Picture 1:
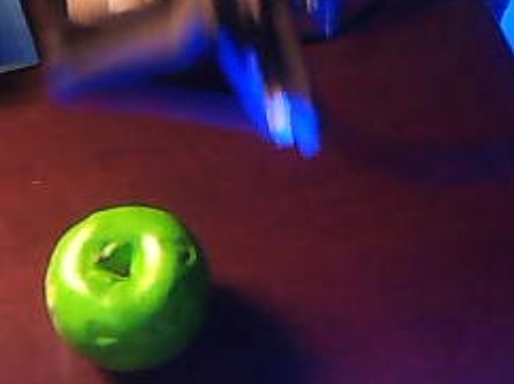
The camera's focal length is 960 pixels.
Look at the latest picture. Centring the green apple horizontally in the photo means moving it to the right.
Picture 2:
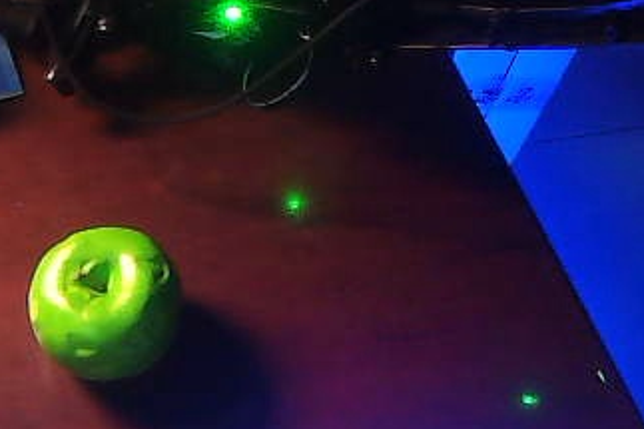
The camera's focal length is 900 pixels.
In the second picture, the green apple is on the left.
